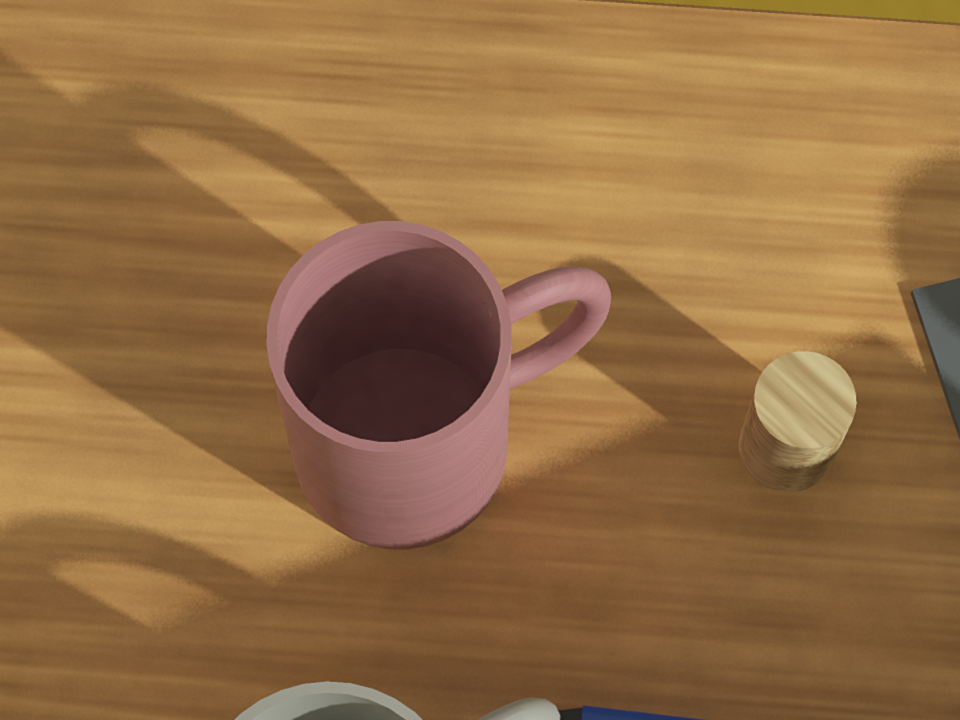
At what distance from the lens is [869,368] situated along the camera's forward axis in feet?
2.70

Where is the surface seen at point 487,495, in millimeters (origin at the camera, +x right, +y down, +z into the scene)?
(2, 42, 798)

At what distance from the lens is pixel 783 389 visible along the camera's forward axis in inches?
30.34

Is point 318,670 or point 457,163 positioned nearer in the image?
point 318,670

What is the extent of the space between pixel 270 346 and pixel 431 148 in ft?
0.51

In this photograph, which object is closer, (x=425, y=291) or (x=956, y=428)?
(x=425, y=291)

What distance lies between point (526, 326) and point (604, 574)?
0.09 meters

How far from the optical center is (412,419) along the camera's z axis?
0.81 m

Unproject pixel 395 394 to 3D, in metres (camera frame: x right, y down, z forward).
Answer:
(-0.027, 0.011, 0.817)

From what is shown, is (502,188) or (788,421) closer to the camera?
(788,421)

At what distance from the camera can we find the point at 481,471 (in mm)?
764

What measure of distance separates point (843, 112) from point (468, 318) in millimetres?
166

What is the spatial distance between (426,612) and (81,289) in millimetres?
156

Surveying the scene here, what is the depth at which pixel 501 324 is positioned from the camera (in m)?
0.71

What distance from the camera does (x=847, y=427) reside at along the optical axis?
0.77m

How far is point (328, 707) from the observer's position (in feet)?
2.29

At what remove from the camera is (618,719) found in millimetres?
778
